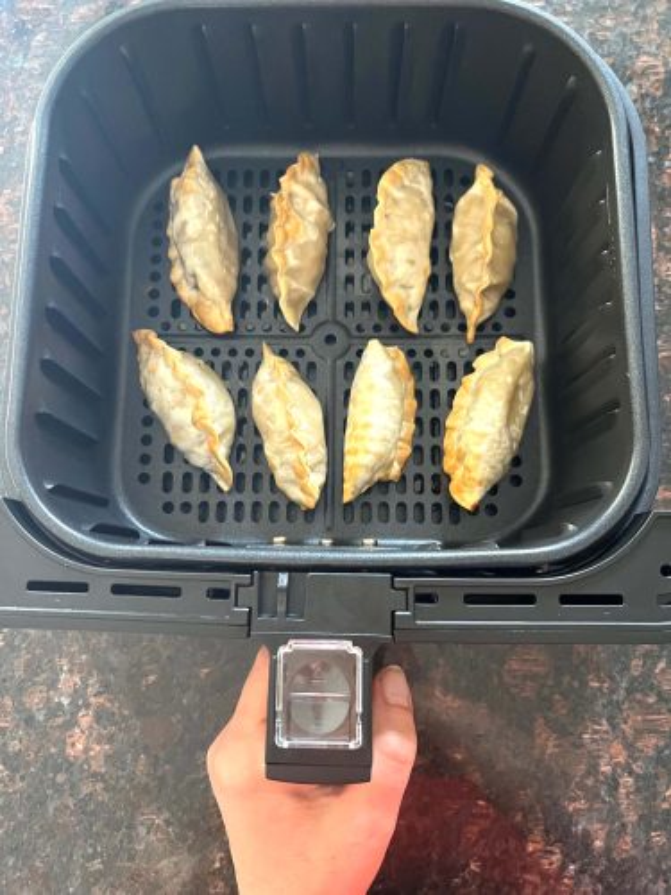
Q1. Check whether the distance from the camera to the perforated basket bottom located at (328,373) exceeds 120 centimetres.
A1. No.

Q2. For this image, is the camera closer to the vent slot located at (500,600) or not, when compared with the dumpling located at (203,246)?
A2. Yes.

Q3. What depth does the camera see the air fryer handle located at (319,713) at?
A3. 46.3 centimetres.

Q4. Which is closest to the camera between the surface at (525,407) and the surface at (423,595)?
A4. The surface at (423,595).

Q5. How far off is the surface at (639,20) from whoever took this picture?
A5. 63.4 centimetres.

